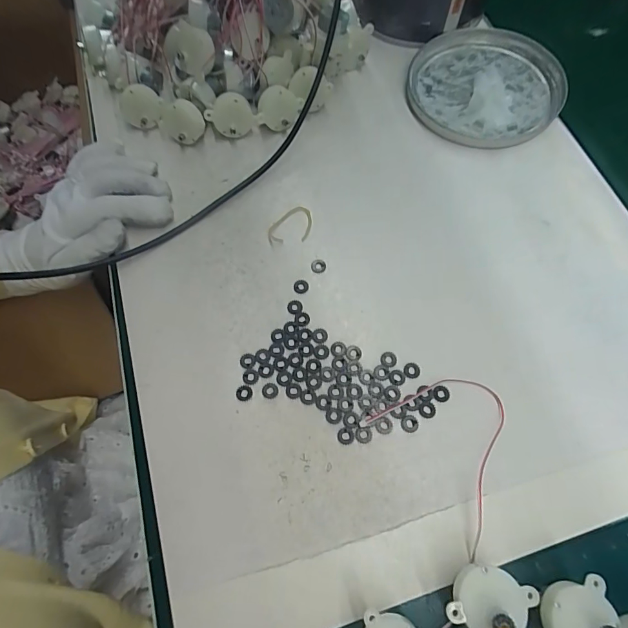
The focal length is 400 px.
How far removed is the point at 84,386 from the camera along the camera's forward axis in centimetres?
39.9

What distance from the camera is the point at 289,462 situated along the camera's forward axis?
244 mm

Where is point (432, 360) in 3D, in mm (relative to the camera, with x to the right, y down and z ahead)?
(79, 31, 266)

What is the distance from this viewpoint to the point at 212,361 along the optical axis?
0.267 meters

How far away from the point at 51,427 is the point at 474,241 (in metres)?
0.344

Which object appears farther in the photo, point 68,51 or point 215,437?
point 68,51

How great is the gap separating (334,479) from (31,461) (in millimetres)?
189

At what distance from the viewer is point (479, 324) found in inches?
10.93

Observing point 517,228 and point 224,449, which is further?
point 517,228

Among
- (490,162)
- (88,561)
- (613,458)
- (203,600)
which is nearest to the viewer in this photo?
(203,600)

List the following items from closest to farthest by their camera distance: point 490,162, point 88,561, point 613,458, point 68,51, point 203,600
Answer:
point 203,600 < point 613,458 < point 88,561 < point 490,162 < point 68,51

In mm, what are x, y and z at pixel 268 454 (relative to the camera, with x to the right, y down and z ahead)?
(-28, 86, 245)

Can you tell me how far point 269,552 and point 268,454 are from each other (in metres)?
0.053

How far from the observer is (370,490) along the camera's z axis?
0.783ft

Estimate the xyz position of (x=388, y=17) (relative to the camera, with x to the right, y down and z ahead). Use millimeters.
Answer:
(67, -268, 358)

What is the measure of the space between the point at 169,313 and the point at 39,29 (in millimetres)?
546

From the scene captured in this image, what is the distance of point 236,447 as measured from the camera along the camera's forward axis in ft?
0.806

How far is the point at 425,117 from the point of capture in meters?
0.335

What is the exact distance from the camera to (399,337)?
0.273 meters

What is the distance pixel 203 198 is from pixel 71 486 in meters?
0.243

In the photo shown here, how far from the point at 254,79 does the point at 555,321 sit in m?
0.300

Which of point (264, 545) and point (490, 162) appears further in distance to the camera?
point (490, 162)

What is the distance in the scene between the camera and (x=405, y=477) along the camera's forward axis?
24.1cm
